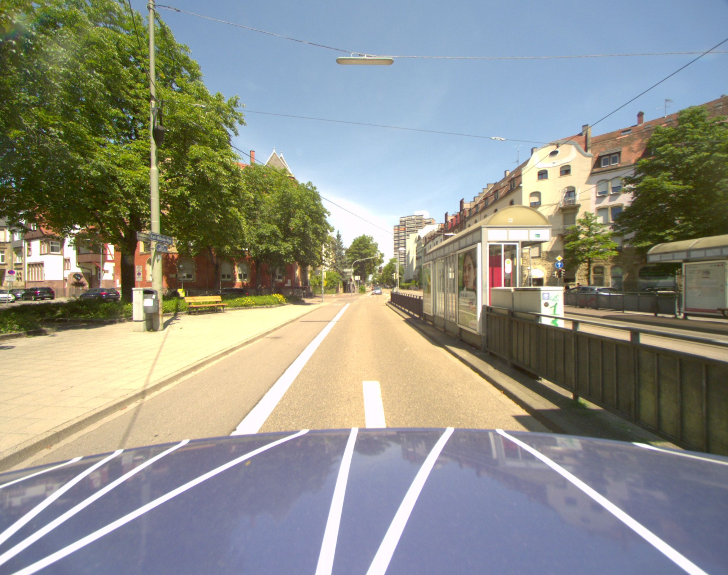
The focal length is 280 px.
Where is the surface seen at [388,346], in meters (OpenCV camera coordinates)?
(0.65, 1.59, 7.68)

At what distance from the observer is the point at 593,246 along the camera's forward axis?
32536mm

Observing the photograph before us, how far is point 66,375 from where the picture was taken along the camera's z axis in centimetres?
480

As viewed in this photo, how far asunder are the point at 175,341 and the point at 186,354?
1653mm

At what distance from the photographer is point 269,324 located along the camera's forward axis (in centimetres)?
1188

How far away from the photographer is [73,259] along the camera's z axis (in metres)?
39.9

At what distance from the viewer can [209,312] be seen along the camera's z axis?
14.0 m

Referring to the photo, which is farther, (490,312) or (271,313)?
(271,313)

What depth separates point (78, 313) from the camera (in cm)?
1078

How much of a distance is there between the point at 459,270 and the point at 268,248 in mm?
15970

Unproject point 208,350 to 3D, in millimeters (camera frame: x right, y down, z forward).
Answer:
(-3975, 1585, 7021)

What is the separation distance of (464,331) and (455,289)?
4.11 ft

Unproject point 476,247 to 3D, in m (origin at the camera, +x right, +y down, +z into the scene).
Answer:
(2.32, -0.83, 5.95)

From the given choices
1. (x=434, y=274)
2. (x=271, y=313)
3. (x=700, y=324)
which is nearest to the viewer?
(x=434, y=274)

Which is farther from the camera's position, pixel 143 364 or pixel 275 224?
pixel 275 224

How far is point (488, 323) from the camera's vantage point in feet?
17.7

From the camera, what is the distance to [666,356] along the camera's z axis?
2.34 meters

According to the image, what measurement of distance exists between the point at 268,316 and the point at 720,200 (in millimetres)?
30025

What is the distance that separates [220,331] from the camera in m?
9.58

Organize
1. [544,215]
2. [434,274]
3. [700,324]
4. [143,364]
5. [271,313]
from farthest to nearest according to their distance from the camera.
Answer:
[544,215] > [271,313] > [700,324] > [434,274] > [143,364]

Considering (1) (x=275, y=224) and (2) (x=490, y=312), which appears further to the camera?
(1) (x=275, y=224)

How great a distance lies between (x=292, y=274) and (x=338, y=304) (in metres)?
15.8

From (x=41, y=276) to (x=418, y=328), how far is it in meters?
58.5
